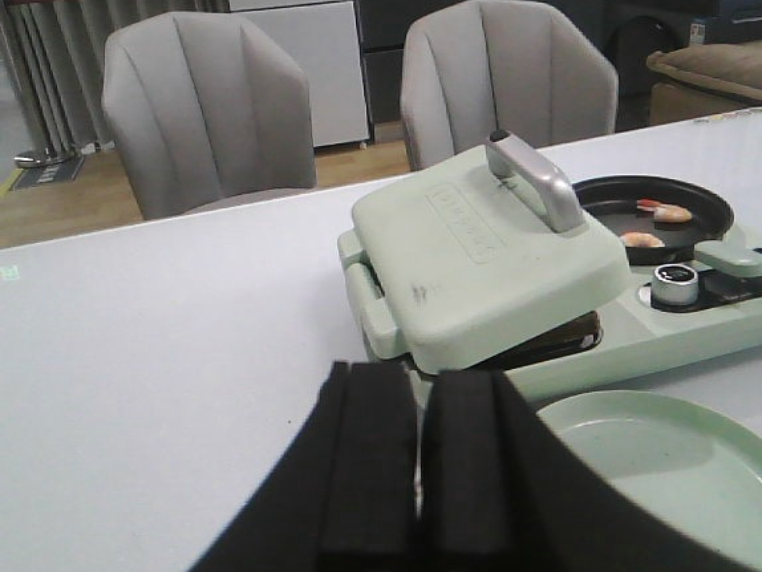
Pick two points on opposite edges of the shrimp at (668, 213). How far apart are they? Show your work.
Real size ~ 5.2 cm
Opposite edges: (637, 206), (690, 218)
Size in the image = sqrt((690 - 637)**2 + (218 - 206)**2) = 54 px
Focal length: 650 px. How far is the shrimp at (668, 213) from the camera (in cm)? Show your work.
Depth = focal length * real size / size in the image = 650 * 5.2 / 54 = 62.6 cm
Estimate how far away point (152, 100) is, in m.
1.578
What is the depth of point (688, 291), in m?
0.494
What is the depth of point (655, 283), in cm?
50.5
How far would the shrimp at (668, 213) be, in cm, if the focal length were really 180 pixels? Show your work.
Depth = focal length * real size / size in the image = 180 * 5.2 / 54 = 17.3 cm
